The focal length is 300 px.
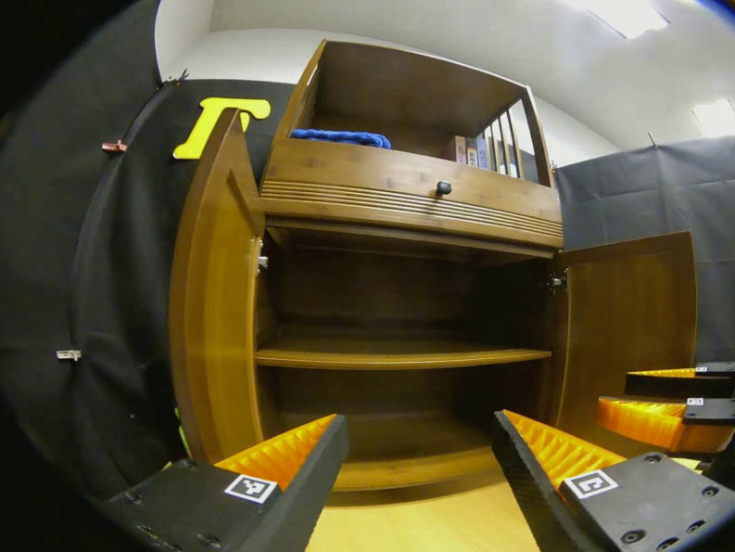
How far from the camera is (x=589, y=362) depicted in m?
0.384

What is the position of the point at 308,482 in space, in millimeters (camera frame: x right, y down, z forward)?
(-25, 83, 81)

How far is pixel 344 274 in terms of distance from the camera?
0.754 meters

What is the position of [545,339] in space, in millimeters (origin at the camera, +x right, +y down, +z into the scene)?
(345, 143, 494)

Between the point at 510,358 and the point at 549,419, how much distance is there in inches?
7.82

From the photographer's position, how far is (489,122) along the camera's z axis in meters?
0.798

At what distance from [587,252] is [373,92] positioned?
759 millimetres

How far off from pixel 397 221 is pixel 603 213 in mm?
1184

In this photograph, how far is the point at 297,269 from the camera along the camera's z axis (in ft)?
2.421

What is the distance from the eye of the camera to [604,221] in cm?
99.8

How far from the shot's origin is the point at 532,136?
1.924 ft

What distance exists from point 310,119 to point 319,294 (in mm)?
588

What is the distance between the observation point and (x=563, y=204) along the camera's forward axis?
121.3cm

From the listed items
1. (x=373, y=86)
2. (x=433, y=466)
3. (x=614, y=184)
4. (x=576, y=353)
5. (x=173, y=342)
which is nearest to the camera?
(x=173, y=342)

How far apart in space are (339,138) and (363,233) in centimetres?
22.6

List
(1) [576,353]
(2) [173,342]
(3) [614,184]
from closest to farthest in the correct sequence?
1. (2) [173,342]
2. (1) [576,353]
3. (3) [614,184]

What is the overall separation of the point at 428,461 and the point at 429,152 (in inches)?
39.20

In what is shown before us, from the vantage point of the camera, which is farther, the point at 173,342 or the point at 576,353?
the point at 576,353

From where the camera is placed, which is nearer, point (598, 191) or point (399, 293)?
point (399, 293)

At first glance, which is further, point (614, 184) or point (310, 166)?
point (614, 184)

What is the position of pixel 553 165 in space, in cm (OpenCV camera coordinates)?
(100.3, -70.8, 129.8)

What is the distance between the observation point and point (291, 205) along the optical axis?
41.2 centimetres

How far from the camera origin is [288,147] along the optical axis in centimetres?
42.8
